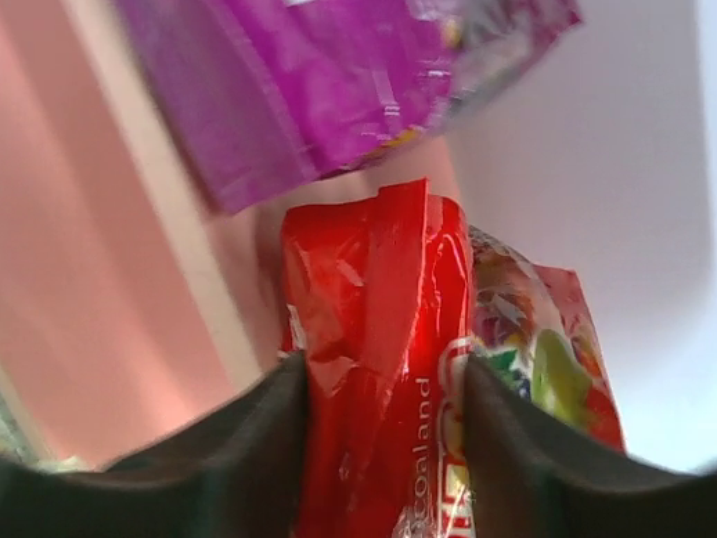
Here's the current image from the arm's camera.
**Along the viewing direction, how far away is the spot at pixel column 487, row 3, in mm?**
145 mm

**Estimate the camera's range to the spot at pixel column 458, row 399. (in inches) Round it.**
5 in

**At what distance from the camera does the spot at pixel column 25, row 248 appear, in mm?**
274 mm

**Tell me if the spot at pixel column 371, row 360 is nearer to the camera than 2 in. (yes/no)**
No

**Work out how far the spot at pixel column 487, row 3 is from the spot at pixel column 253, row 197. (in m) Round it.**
0.08 m

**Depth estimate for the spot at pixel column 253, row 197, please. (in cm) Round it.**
13 cm

